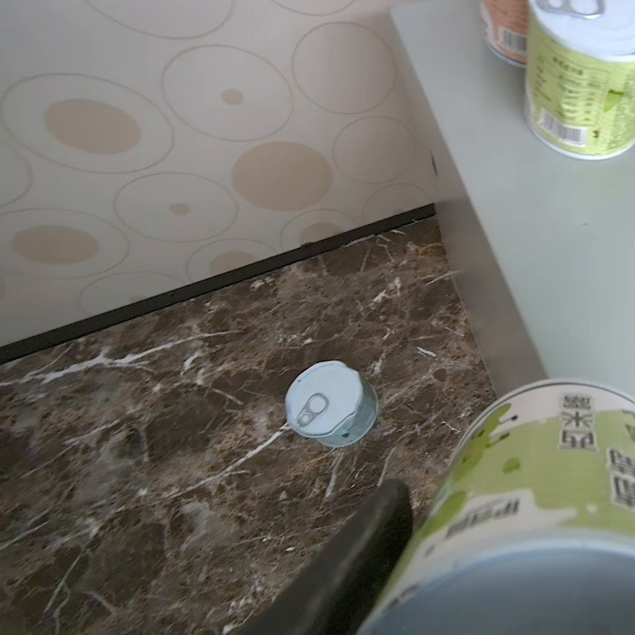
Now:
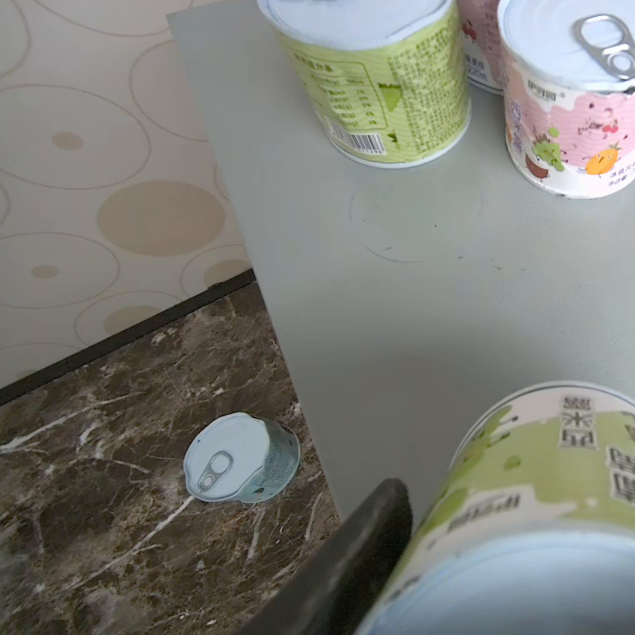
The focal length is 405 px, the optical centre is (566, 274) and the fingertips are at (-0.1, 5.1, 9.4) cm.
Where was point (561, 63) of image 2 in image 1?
out of view
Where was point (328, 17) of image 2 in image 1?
[585, 32]
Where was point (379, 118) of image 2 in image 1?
[592, 117]
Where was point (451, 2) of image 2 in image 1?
out of view
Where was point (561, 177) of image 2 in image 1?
out of view
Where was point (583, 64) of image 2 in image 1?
out of view
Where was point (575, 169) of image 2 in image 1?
out of view
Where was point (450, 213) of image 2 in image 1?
[632, 202]
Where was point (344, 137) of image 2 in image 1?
[553, 128]
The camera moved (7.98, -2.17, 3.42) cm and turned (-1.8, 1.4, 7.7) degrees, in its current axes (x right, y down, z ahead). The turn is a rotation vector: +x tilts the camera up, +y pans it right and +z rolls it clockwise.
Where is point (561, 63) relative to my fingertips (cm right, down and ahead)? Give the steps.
In image 1: out of view, so can't triangulate
Depth by eye ≈ 15.1 cm
Right of the camera ≈ -0.2 cm
Down from the camera ≈ -7.4 cm
From the fingertips = (right, down, depth) − fingertips = (-0.2, -7.4, 15.1) − (-0.1, 5.1, 9.4) = (-0.1, -12.5, 5.7) cm
Between the fingers? no
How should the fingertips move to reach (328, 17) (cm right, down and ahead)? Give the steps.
In image 1: (585, 32)
Lens distortion: small
Without the rotation = (585, 32) rotated by (1.8, -1.4, -7.7) degrees = (541, 15)
Shift in x = 541 − 328 = 213 px
Pixels from centre = 541 − 566 = -25 px
Depth = (focal length × move right − pixels from centre × move ahead) / shift = (405 × 7.98 − (-25) × 3.42) / 213 = (3231.9 − (-85.5)) / 213 = 3317.4 / 213 = 15.6 cm
Right of the camera ≈ -9.2 cm
Down from the camera ≈ -9.3 cm
From the fingertips = (right, down, depth) − fingertips = (-9.2, -9.3, 15.6) − (-0.1, 5.1, 9.4) = (-9.1, -14.4, 6.2) cm
Between the fingers? no
